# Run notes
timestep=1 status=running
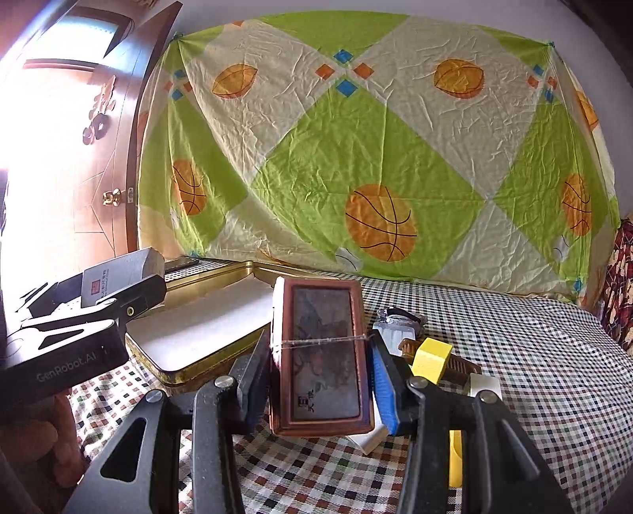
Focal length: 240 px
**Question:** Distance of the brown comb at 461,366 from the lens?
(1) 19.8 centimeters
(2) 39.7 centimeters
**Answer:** 1

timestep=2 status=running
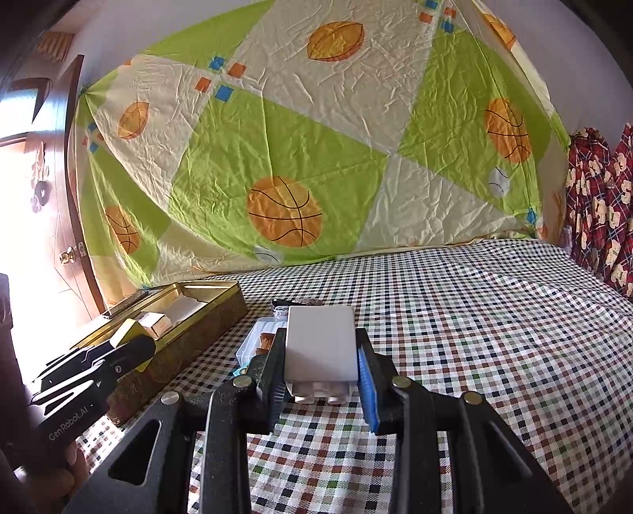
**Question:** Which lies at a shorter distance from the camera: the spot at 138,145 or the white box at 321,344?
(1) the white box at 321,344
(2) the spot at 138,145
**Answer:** 1

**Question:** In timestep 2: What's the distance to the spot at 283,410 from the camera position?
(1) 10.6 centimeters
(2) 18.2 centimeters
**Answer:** 2

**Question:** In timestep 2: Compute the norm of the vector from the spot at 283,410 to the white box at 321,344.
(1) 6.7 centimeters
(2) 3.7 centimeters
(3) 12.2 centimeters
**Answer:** 3

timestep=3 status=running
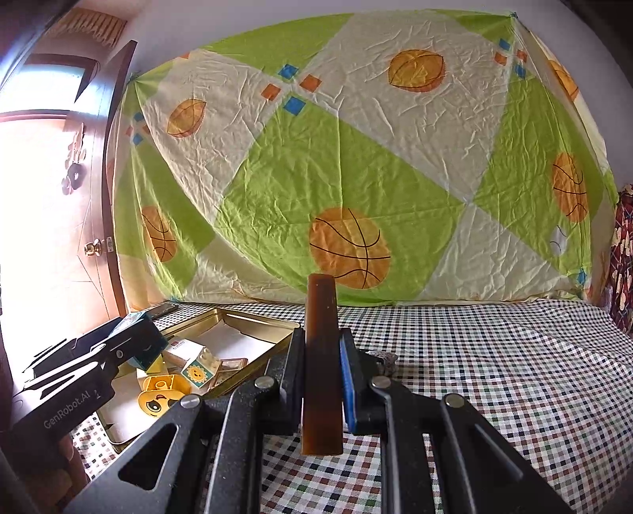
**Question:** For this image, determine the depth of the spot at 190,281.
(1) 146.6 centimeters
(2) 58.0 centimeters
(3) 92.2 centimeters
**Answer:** 2

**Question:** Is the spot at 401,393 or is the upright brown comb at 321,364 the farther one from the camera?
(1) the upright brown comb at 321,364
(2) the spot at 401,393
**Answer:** 1

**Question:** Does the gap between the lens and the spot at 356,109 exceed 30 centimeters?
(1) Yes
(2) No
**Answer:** 1

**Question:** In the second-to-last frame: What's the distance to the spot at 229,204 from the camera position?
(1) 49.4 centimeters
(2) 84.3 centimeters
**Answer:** 1

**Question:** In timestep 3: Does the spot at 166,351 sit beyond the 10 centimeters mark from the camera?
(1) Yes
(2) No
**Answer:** 1

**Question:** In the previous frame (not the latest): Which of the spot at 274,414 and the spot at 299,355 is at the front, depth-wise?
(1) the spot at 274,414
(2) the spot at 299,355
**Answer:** 1

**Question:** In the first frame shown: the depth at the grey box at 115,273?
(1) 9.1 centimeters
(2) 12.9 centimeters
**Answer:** 2

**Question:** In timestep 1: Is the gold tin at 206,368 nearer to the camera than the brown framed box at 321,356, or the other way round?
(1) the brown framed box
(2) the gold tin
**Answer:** 1

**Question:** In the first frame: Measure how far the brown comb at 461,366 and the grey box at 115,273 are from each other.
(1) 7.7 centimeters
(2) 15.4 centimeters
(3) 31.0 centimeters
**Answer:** 3

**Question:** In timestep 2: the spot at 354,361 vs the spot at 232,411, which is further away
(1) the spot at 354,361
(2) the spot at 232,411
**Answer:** 1

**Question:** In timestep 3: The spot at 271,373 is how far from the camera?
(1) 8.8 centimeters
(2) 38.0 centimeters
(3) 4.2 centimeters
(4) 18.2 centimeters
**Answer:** 1

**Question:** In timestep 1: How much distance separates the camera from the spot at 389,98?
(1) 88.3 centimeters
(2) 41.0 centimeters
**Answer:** 2

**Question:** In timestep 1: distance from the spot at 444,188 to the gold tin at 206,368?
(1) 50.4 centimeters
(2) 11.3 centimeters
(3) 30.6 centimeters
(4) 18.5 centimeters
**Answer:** 1

